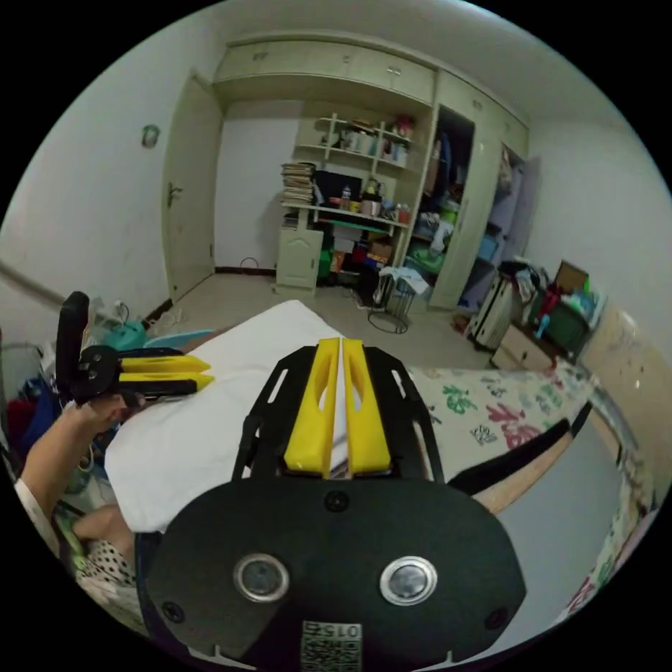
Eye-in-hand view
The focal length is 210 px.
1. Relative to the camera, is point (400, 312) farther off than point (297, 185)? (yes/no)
Yes.
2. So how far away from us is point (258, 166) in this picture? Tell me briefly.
Maybe 2.31 m.
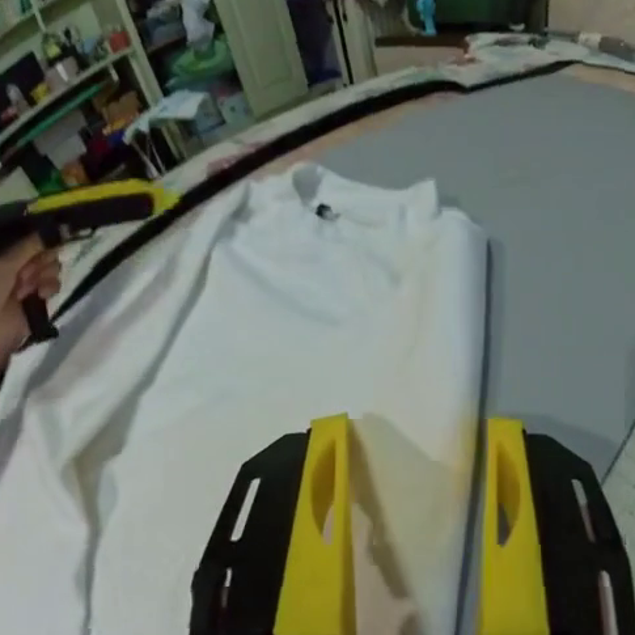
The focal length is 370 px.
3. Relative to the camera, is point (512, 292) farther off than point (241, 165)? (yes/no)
No.
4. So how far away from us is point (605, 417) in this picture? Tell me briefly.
Maybe 0.20 m.
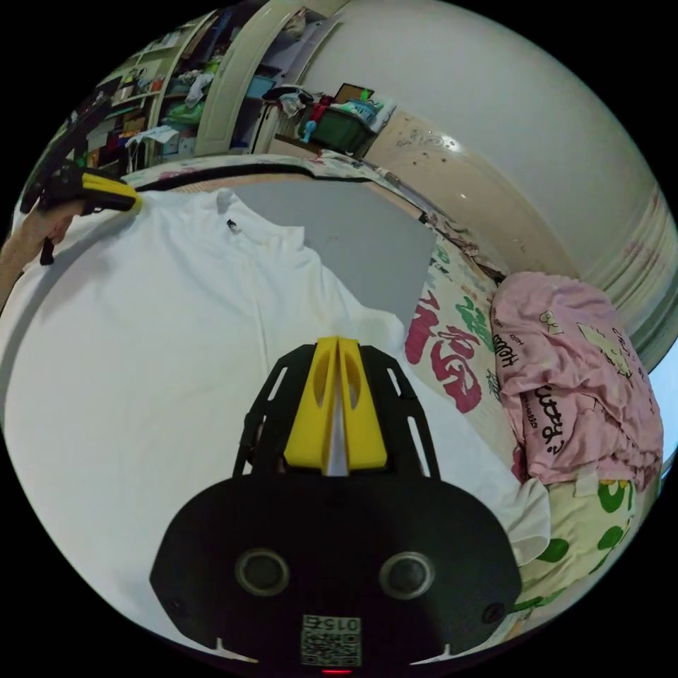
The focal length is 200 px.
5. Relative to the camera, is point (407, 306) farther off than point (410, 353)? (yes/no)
Yes.
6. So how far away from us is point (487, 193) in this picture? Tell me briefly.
Maybe 1.33 m.
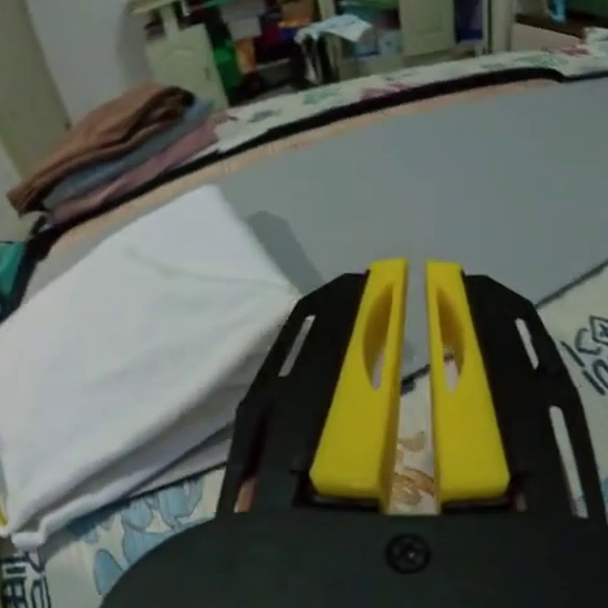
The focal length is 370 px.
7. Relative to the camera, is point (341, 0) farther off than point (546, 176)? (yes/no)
Yes.
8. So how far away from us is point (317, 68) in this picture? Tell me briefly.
Maybe 2.76 m.
